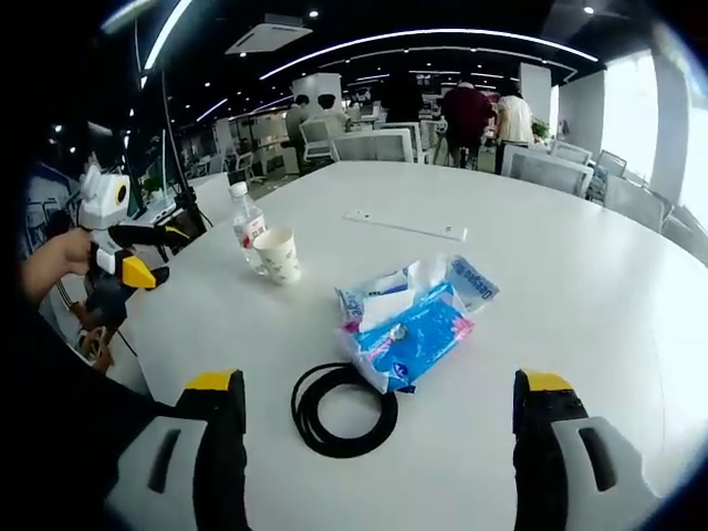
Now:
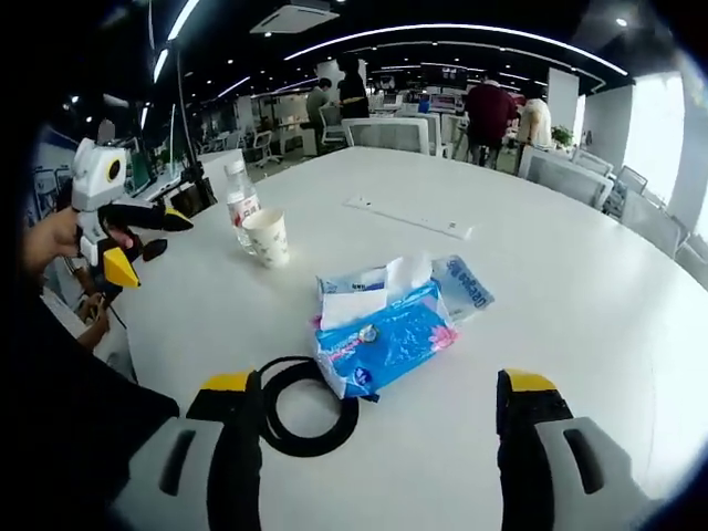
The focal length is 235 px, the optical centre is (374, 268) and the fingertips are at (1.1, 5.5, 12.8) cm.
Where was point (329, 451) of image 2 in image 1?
[371, 450]
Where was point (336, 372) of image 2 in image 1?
[376, 369]
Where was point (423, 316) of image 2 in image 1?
[442, 311]
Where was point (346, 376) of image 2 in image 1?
[387, 371]
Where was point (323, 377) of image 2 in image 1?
[362, 377]
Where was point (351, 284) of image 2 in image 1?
[367, 292]
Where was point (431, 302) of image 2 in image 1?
[447, 298]
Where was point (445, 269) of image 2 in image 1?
[451, 268]
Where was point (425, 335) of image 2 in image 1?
[447, 327]
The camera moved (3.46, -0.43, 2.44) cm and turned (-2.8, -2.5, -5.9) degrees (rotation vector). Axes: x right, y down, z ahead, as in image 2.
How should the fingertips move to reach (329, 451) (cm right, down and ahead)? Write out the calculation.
In image 1: (371, 450)
Lens distortion: too large to triangulate
Depth ≈ 16.9 cm
Right of the camera ≈ -4.3 cm
Down from the camera ≈ 17.5 cm
From the fingertips = (right, down, depth) - fingertips = (-4.3, 17.5, 16.9) - (1.1, 5.5, 12.8) = (-5.4, 12.0, 4.1) cm
Between the fingers? no
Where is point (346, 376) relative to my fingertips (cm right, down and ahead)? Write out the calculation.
In image 1: (387, 371)
Lens distortion: small
Corrected for the turn = (387, 371) rotated by (2.8, 2.5, 5.9) degrees = (387, 359)
Disparity in x = 387 - 346 = 41 px
Pixels from centre = 387 - 374 = 13 px
Depth = (focal length × move right - pixels from centre × move ahead) / disparity = (235 × 3.46 - 13 × 2.44) / 41 = (813.1 - 31.72) / 41 = 781.38 / 41 = 19.1 cm
Right of the camera ≈ -2.4 cm
Down from the camera ≈ 9.7 cm
From the fingertips = (right, down, depth) - fingertips = (-2.4, 9.7, 19.1) - (1.1, 5.5, 12.8) = (-3.5, 4.2, 6.3) cm
Between the fingers? no
